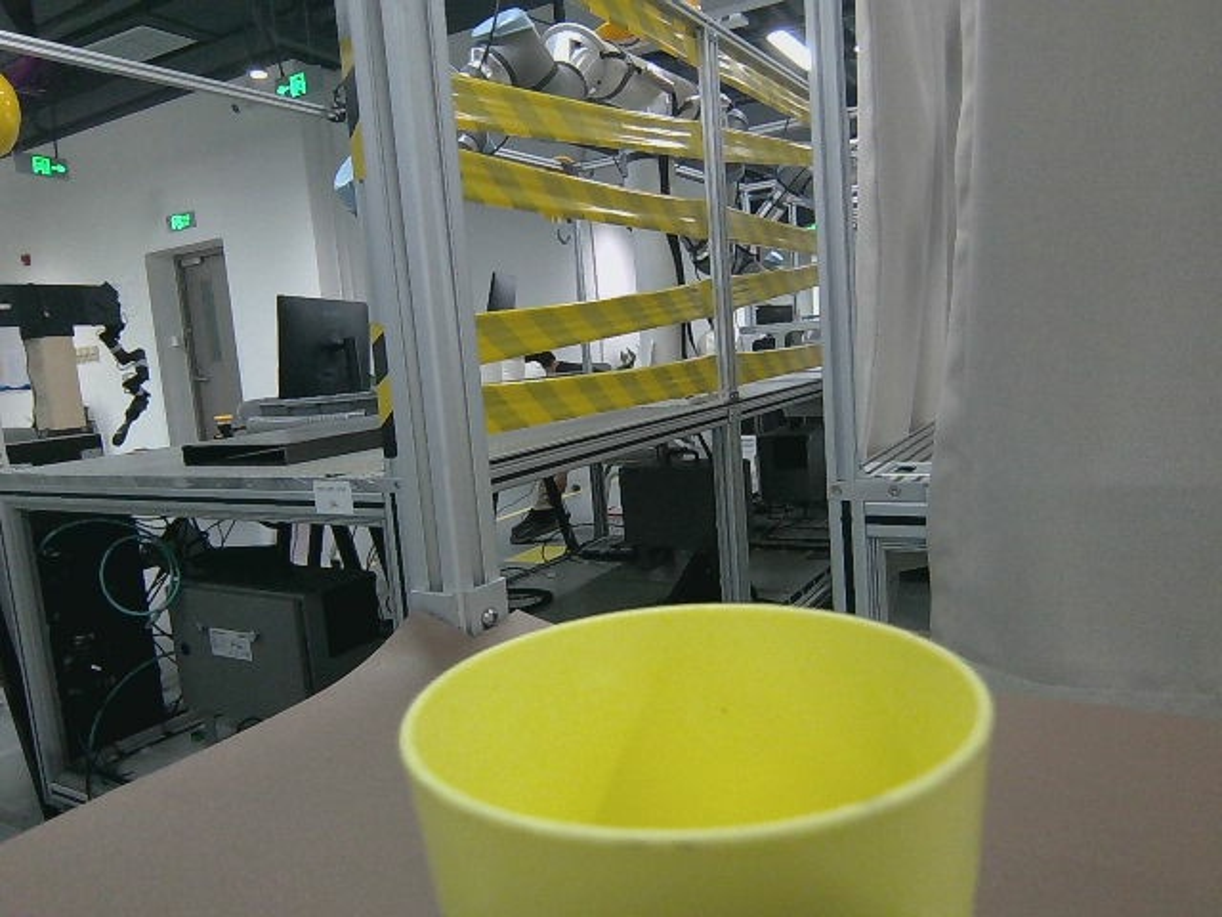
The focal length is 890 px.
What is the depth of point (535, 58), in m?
1.72
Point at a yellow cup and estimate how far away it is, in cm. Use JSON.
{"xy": [697, 759], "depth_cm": 15.6}
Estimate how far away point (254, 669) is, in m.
1.83
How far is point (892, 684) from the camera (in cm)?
13.6
